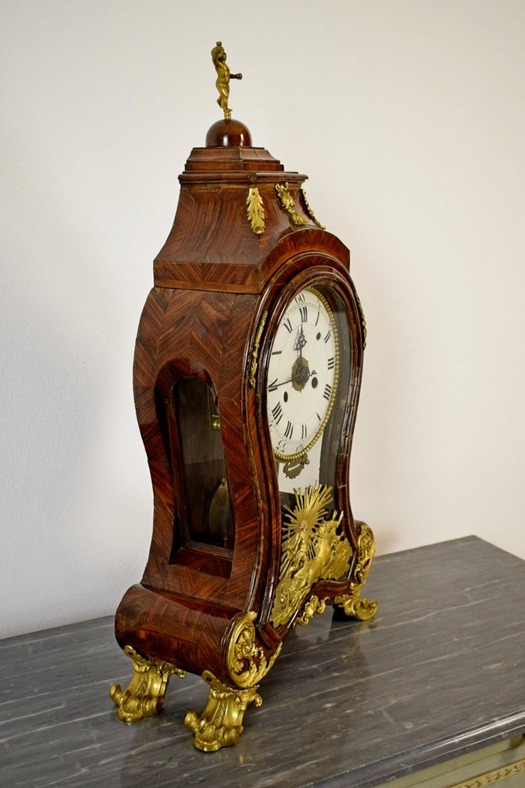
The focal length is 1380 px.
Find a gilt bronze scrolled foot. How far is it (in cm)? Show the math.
Position in the image: (360, 579)
Edges: (355, 618), (366, 525)
Size in pixels = √((366 - 355)² + (618 - 525)²) = 94 px
Actual size ≈ 11.3 cm
Depth = focal length × actual size / size in pixels = 1380 × 11.3 / 94 = 165.9 cm
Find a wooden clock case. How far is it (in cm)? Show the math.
Position in the image: (229, 357)
Edges: (205, 749), (248, 134)
Size in pixels = √((248 - 205)² + (749 - 134)²) = 617 px
Actual size ≈ 64.6 cm
Depth = focal length × actual size / size in pixels = 1380 × 64.6 / 617 = 144.5 cm
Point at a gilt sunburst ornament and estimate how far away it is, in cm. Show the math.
Position in the image: (309, 550)
Edges: (285, 622), (326, 485)
Size in pixels = √((326 - 285)² + (622 - 485)²) = 143 px
Actual size ≈ 16.1 cm
Depth = focal length × actual size / size in pixels = 1380 × 16.1 / 143 = 155.4 cm
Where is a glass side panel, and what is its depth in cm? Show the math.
Position in the image: (204, 465)
Edges: (190, 377), (216, 546)
Size in pixels = √((216 - 190)² + (546 - 377)²) = 171 px
Actual size ≈ 18.5 cm
Depth = focal length × actual size / size in pixels = 1380 × 18.5 / 171 = 149.3 cm
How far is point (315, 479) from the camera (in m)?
1.563
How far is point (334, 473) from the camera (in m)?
1.589
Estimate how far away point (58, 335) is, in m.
1.630
